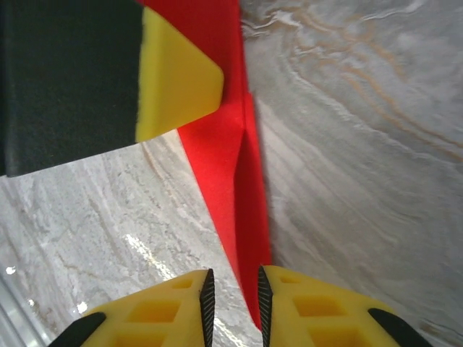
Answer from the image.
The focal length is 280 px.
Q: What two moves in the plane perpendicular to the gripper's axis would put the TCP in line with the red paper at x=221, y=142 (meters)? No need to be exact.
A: 0.01 to the left, then 0.03 up
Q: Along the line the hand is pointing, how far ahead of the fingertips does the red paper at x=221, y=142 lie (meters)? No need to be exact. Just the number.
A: 0.04
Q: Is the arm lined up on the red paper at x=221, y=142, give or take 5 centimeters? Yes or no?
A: yes
